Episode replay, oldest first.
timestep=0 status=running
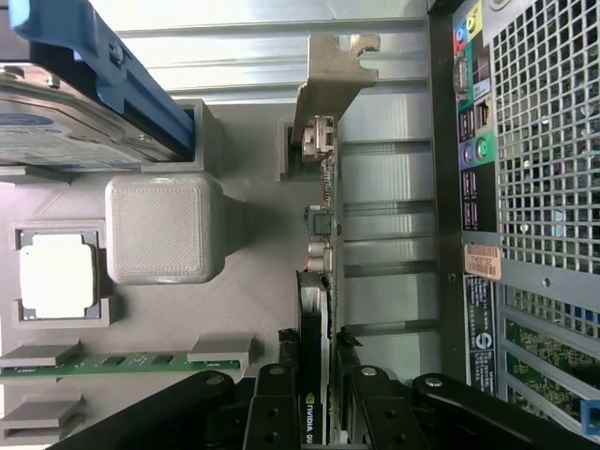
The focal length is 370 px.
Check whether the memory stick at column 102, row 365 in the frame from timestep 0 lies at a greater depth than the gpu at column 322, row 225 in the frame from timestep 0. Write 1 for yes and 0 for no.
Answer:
1
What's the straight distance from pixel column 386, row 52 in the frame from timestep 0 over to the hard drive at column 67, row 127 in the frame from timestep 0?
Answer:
Approximately 197 mm.
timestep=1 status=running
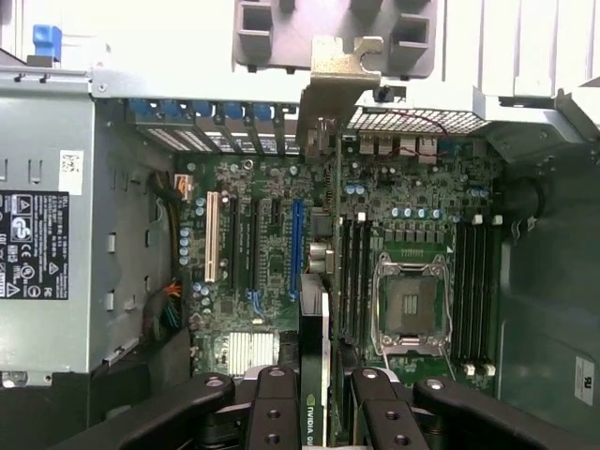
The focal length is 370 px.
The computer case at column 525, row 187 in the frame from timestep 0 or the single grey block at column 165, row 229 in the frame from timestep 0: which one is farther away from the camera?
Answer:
Looks like the computer case.
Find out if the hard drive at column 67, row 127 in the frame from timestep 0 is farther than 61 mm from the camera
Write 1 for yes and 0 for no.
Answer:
1
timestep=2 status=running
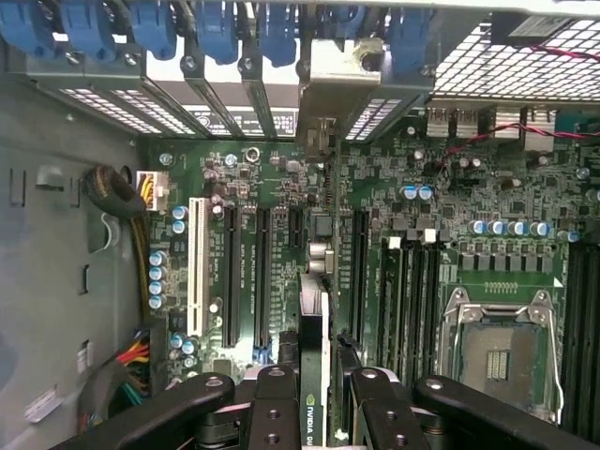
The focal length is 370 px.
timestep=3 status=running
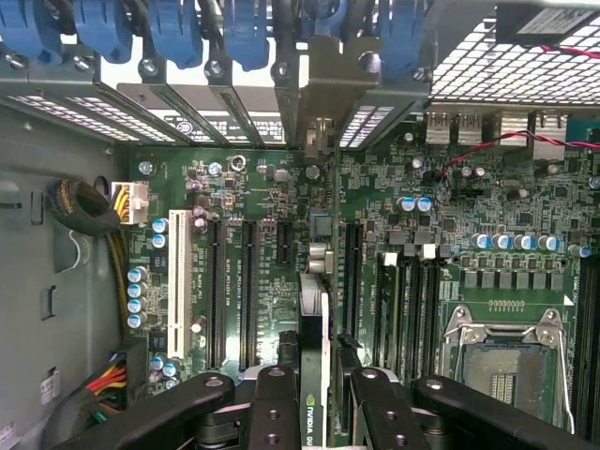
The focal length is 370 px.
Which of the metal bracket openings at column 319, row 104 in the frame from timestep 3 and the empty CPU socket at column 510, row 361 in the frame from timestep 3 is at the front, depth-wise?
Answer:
The metal bracket openings are nearer the lens.
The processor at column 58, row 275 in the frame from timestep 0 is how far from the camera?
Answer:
Approximately 217 mm.
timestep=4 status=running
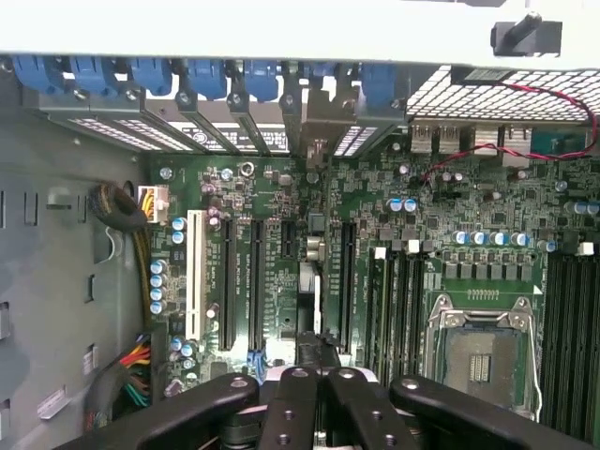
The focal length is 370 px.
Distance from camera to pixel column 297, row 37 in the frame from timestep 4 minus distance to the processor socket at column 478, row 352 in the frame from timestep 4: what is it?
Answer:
-155 mm.
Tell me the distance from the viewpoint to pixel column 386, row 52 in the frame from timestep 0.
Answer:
It's about 241 mm away.
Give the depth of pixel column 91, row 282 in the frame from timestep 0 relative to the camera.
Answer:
The camera is 217 mm from pixel column 91, row 282 in the frame from timestep 0.
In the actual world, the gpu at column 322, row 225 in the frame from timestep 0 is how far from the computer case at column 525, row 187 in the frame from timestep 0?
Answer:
approx 98 mm
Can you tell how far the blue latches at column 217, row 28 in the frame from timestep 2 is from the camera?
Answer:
113 mm or so.
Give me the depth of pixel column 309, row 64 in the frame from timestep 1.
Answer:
I'd say 379 mm.
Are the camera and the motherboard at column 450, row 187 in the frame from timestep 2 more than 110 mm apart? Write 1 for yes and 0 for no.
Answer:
1
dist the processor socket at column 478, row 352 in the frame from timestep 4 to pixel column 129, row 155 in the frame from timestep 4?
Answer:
My estimate is 270 mm.
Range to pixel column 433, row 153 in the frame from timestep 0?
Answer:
The depth is 228 mm.
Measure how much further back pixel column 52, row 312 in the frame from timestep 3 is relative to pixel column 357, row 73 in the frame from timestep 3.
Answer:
Roughly 63 mm farther from the camera.
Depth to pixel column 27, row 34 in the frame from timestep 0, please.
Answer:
The camera is 76 mm from pixel column 27, row 34 in the frame from timestep 0.
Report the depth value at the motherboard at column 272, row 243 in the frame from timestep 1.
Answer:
365 mm from the camera.
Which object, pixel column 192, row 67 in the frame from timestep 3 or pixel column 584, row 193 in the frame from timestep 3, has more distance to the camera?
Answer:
I think pixel column 584, row 193 in the frame from timestep 3.
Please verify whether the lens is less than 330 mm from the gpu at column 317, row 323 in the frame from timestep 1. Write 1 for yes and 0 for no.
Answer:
1
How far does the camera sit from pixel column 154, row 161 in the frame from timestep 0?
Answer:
Approximately 195 mm.
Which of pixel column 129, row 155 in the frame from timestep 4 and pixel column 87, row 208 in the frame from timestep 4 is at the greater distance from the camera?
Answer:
Pixel column 129, row 155 in the frame from timestep 4 is more distant.
